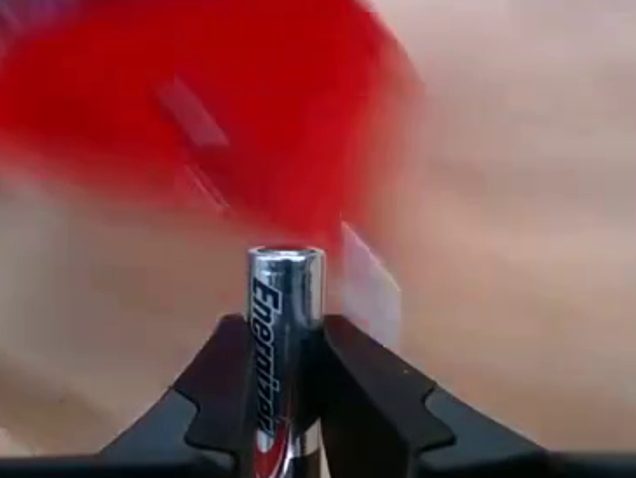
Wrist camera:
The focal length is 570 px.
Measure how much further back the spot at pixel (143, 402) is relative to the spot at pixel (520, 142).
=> 1.6 in
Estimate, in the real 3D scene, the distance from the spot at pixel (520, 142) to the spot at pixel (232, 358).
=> 7.1 in
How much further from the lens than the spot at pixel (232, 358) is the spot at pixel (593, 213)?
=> 4.9 in
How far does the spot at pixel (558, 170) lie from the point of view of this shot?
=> 8.6 in
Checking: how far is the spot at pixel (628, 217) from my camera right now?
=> 7.9 in
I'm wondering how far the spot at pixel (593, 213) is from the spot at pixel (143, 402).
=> 8.3 in
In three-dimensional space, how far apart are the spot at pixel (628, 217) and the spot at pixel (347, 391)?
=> 6.2 in
